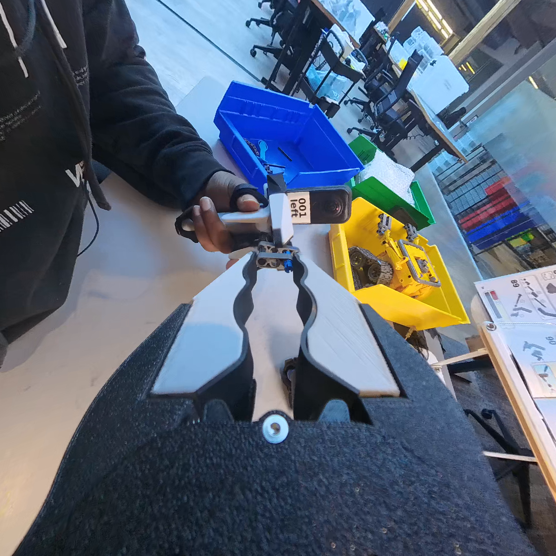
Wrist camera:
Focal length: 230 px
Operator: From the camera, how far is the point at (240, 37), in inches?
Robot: 107.2 inches
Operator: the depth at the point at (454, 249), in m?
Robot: 3.613 metres
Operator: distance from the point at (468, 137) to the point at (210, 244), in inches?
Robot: 272.1 inches
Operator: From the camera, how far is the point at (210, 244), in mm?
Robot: 248 millimetres
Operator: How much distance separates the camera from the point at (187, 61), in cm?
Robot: 190.1 centimetres
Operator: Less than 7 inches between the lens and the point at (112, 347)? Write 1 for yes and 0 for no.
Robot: 0
